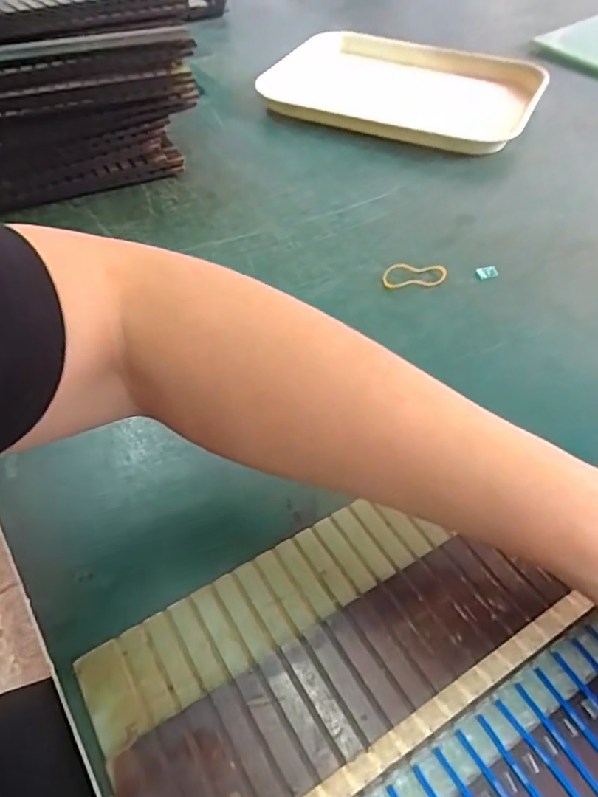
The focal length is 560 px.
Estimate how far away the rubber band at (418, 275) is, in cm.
44.6
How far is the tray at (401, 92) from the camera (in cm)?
66.2
